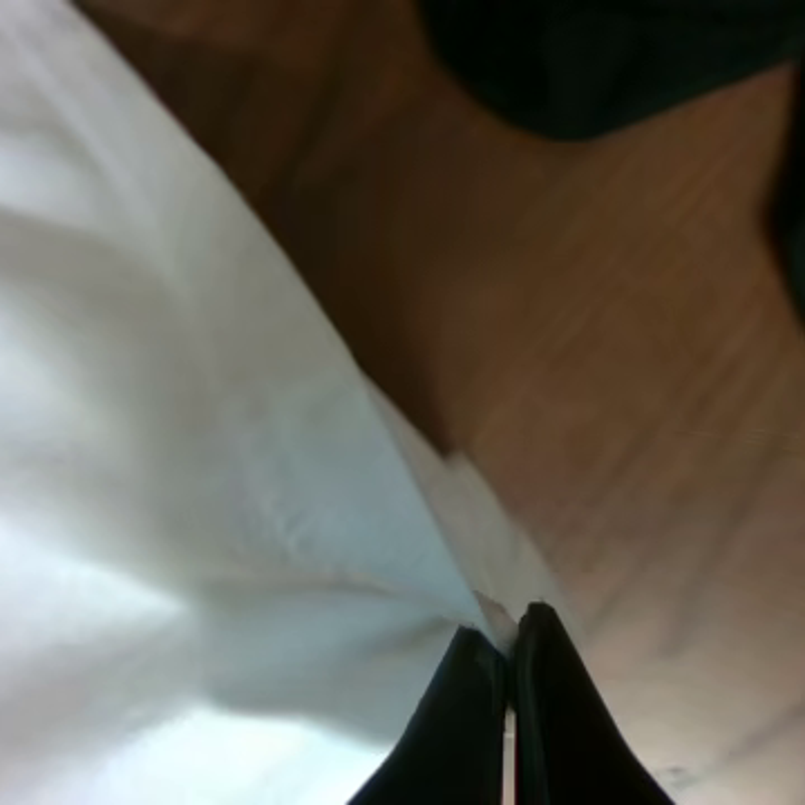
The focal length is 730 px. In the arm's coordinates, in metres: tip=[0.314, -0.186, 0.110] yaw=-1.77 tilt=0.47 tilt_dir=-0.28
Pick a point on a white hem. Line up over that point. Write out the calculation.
White hem: pixel (448, 537)
Where the gripper would land: (492, 531)
Offset right in the image ≈ -0.013 m
Offset up in the image ≈ -0.002 m
Image right, in the arm's axes = (cos(yaw), sin(yaw)) = (cos(-1.77), sin(-1.77)) = (-0.198, -0.980)
Image up, in the arm's axes = (-sin(yaw), cos(yaw)) = (0.980, -0.198)
Move = offset right · image right + offset up · image up = -0.013 · (-0.198, -0.980) + (-0.002) · (0.980, -0.198) = (0.001, 0.013) m
New position = tip + move = (0.314, -0.186) + (0.001, 0.013) = (0.315, -0.173) m
Length of the move = √(0.001² + 0.013²) = 0.013 m
Already lined up (within 0.02 m)? 0.013 < 0.02, so yes
